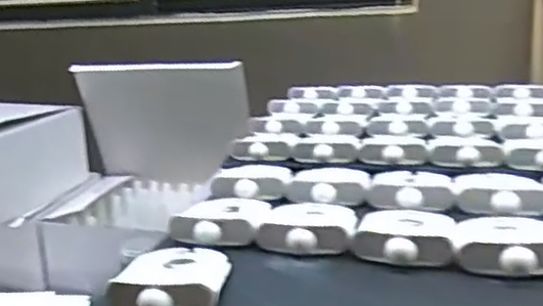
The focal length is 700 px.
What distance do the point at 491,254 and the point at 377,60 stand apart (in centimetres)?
138.9

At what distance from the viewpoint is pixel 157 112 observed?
996 millimetres

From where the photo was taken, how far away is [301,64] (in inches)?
68.62

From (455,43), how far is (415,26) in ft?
0.33

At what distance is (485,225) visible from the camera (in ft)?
1.47

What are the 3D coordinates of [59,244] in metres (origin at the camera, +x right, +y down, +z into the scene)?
(-0.268, 0.115, 0.859)

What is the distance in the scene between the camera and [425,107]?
0.77 m

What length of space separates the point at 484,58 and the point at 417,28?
0.17m

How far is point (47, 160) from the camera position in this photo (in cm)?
89.4

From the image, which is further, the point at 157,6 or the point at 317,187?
the point at 157,6

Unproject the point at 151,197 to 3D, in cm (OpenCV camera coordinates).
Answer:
(-17.0, 6.3, 97.6)

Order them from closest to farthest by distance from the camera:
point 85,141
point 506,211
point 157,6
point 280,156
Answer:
point 506,211 < point 280,156 < point 85,141 < point 157,6

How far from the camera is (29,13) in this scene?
4.001ft

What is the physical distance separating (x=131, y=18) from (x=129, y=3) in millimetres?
34

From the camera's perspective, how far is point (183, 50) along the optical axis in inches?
62.30

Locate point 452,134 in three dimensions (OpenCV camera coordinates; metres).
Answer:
(0.167, -0.017, 0.669)

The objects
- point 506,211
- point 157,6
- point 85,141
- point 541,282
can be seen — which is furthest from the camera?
point 157,6

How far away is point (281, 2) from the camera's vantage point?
1.65m

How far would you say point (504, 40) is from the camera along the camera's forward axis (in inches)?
64.47

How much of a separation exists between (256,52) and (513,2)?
58.0 cm

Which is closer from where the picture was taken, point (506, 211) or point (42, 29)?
point (506, 211)

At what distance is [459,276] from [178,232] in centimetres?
17.3
